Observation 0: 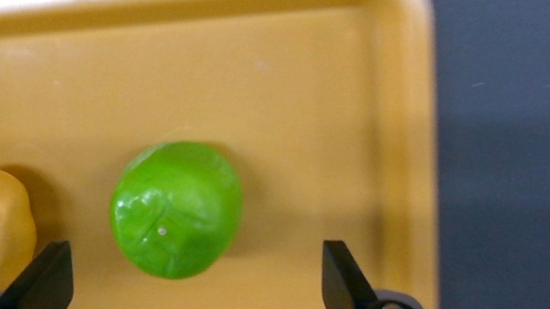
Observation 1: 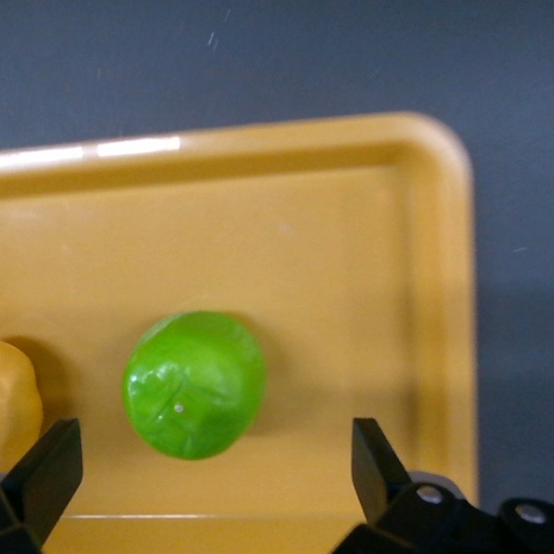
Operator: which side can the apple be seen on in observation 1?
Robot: left
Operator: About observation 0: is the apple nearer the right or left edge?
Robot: left
